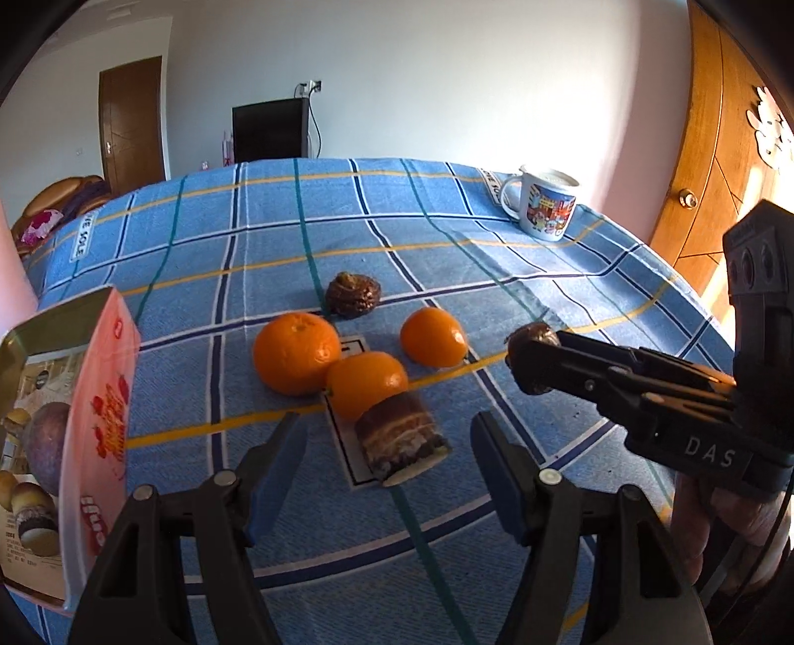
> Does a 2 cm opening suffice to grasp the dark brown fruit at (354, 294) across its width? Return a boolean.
False
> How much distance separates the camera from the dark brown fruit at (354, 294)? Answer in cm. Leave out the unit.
19.8
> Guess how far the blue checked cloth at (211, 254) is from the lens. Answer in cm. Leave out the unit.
25.7
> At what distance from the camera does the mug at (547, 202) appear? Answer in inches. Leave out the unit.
13.6
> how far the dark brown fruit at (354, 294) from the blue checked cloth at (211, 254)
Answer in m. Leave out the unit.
0.174
